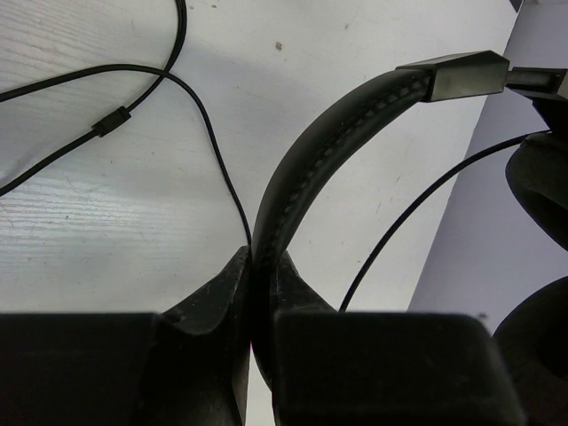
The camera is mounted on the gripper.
Q1. Which one's further back, the point at column 213, row 42 or the padded headband at column 337, row 133? Use a full sentence.
A1. Between the padded headband at column 337, row 133 and the point at column 213, row 42, the one that lies farther from the camera is the point at column 213, row 42.

Q2. Estimate the real-world distance between the ear cup at column 543, row 191 and the padded headband at column 337, row 133. Use a full sentence.
A2. The direct distance between the ear cup at column 543, row 191 and the padded headband at column 337, row 133 works out to 9.1 centimetres.

Q3. Tell me the distance from the viewpoint to the point at column 283, row 106. Use a full sentence.
A3. From the viewpoint of this photo, the point at column 283, row 106 is 27.2 centimetres away.

Q4. Which is farther from the spot the photo was taken from, the point at column 280, row 266 or the point at column 523, row 385? Use a full sentence.
A4. Of the point at column 280, row 266 and the point at column 523, row 385, the one farther from the camera is the point at column 523, row 385.

